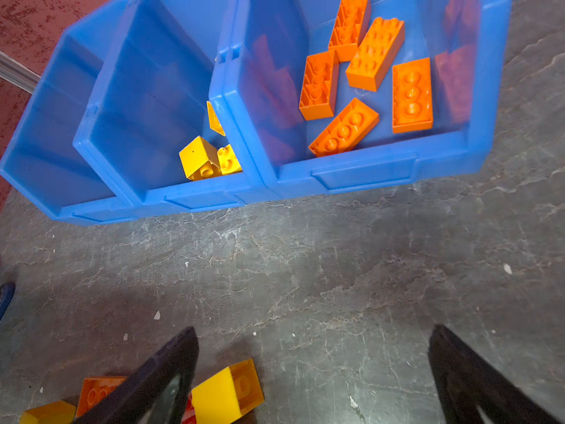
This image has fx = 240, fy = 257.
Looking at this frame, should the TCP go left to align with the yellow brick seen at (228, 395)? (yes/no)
Yes.
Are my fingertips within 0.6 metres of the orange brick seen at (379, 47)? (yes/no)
Yes.
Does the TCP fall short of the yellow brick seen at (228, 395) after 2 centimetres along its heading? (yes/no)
Yes.
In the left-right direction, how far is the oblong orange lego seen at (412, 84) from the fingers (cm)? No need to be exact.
9 right
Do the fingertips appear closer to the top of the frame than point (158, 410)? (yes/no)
Yes.
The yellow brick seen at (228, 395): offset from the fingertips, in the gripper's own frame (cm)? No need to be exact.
6 left, then 11 down, then 4 forward
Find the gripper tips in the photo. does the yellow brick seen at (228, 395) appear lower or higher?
Lower.
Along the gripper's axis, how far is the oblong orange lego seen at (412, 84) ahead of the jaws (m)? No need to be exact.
0.17
